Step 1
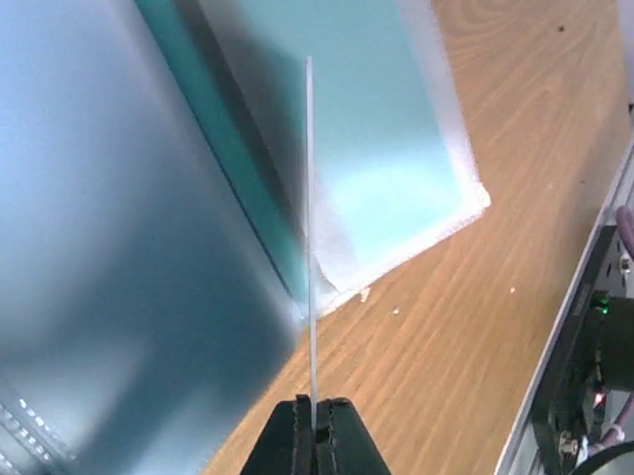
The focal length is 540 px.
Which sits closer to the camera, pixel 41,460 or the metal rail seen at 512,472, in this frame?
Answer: The nearer one is pixel 41,460.
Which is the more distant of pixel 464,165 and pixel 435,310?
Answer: Pixel 435,310, I'd say.
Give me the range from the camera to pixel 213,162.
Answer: It's about 111 millimeters away.
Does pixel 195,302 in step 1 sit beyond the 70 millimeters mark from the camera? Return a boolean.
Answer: true
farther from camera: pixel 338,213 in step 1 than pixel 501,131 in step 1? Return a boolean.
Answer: false
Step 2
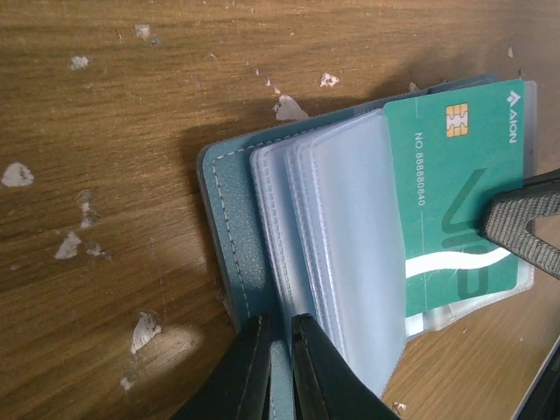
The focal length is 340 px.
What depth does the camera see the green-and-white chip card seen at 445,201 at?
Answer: Roughly 126 millimeters.
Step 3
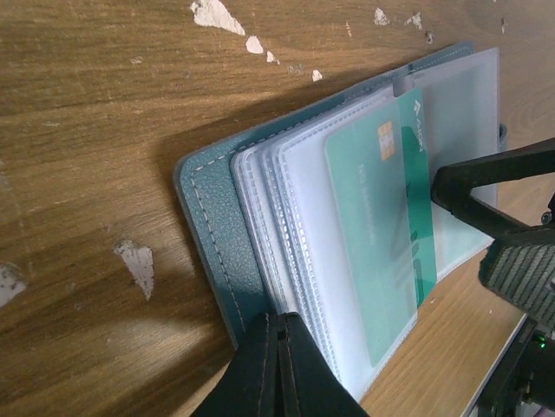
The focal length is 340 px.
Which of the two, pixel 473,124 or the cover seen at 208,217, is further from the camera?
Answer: Pixel 473,124 is further away.
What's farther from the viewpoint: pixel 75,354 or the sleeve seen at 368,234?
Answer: It would be the sleeve seen at 368,234.
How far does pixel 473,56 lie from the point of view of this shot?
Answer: Maybe 131 millimeters.
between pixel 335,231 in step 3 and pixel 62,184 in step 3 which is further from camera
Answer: Pixel 335,231 in step 3, it's more distant.
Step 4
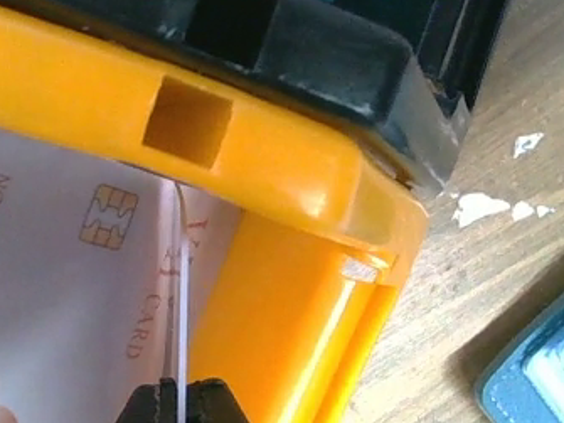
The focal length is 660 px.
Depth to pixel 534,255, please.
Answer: The camera is 171 millimeters from pixel 534,255.
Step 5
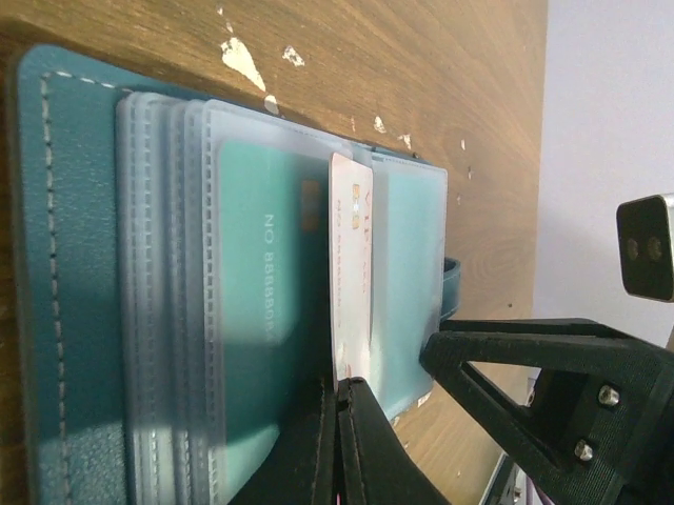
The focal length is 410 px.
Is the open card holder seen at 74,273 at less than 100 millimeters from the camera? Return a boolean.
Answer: true
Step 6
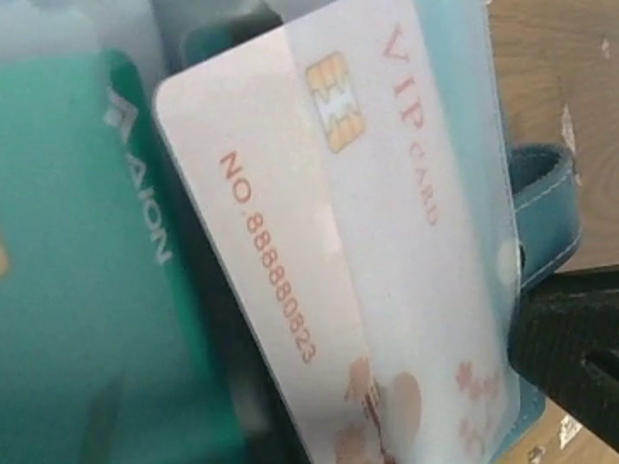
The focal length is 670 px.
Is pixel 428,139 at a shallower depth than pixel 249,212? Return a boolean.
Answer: false
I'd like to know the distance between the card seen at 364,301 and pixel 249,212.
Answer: Around 26 millimeters.
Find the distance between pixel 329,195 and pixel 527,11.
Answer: 94 millimeters
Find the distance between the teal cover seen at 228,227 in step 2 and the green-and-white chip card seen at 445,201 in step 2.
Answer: About 85 millimeters.
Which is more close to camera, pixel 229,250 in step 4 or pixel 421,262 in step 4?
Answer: Pixel 229,250 in step 4 is closer to the camera.
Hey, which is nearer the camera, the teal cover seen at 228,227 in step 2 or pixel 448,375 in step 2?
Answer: It's the teal cover seen at 228,227 in step 2.
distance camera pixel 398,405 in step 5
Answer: 146 millimeters from the camera.
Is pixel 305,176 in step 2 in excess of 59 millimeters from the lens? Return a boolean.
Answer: true
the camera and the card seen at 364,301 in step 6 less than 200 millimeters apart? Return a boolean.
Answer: true
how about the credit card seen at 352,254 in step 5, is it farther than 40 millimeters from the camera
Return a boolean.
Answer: true
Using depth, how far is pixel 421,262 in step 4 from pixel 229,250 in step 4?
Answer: Close to 55 millimeters.
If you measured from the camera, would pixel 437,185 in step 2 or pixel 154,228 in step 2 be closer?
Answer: Going with pixel 154,228 in step 2.
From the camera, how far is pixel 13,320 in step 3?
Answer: It's 61 millimeters away.
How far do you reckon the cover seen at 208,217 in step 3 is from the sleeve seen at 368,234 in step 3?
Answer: Somewhere around 53 millimeters.
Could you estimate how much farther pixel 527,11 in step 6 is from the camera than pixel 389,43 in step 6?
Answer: Pixel 527,11 in step 6 is farther by 54 millimeters.
